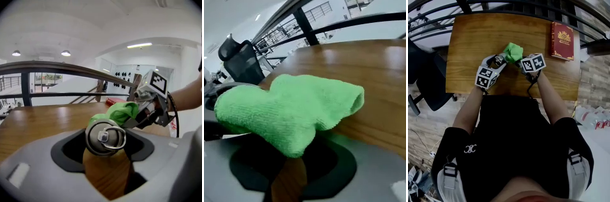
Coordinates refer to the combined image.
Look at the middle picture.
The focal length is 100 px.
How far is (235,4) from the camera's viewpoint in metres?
1.856

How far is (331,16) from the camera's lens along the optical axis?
4.073 meters

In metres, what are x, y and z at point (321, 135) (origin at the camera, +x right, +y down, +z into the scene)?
(0.015, 0.031, 0.084)

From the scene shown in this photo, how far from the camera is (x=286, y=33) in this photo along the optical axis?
11.891ft

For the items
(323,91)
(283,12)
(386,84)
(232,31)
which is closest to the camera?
(323,91)

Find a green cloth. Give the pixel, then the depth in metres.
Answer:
[290,109], 0.071 metres

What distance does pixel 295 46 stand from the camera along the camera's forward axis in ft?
11.572

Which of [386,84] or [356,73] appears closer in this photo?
[386,84]

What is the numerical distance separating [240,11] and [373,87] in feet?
15.850

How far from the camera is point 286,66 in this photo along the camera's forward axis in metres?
0.447

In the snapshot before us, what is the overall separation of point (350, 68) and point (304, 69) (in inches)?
6.63

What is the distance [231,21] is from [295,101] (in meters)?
4.752

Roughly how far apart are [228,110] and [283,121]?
39 mm

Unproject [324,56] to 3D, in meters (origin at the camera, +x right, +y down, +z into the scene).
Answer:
(0.077, -0.161, 0.326)

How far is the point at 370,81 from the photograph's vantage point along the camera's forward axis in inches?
7.02

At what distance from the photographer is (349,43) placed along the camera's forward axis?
30.2 cm

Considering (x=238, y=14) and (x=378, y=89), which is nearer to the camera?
(x=378, y=89)

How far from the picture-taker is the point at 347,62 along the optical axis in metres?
0.251
